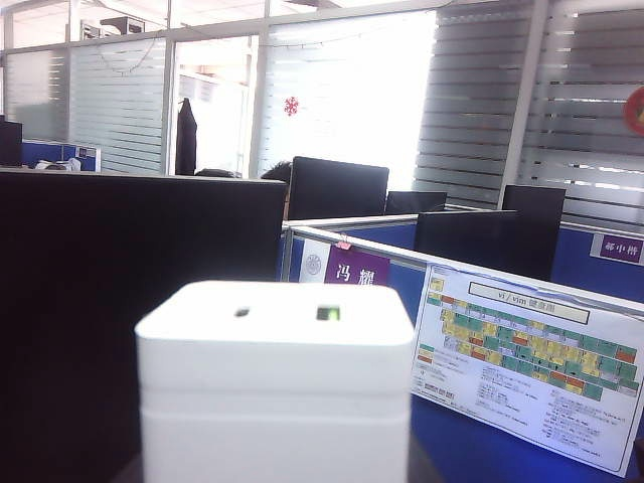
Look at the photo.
### Work out which of the spot at pixel (445, 338) and the spot at pixel (63, 251) is closer to the camera.
A: the spot at pixel (63, 251)
B: the spot at pixel (445, 338)
A

### Range to the spot at pixel (237, 159)?
A: 8.5 ft
B: 18.1 ft
A

### Say the depth of the spot at pixel (574, 188).
A: 27.8 ft
B: 5.4 ft
C: 9.3 ft
D: 16.1 ft
B

### What's the camera's distance to the spot at pixel (531, 345)?
A: 2.0 ft
B: 14.3 ft
C: 7.4 ft
D: 3.9 ft
A

### When you look at this photo, can you tell me which of the two, the spot at pixel (327, 61) or the spot at pixel (102, 109), is positioned farther away from the camera that took it?
A: the spot at pixel (327, 61)
B: the spot at pixel (102, 109)
B

